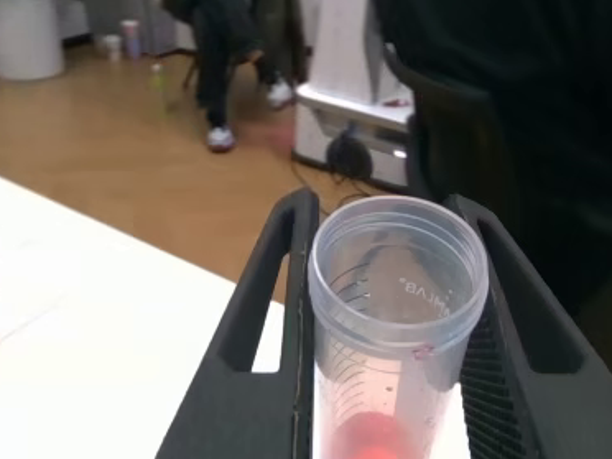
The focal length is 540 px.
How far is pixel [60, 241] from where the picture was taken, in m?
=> approx. 0.479 meters
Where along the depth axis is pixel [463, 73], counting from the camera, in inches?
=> approx. 27.2 inches
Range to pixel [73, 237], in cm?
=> approx. 48.5 centimeters
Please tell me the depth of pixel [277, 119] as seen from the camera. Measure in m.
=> approx. 2.555 meters
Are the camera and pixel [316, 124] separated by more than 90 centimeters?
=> yep
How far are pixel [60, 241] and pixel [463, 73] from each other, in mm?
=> approx. 518 millimeters
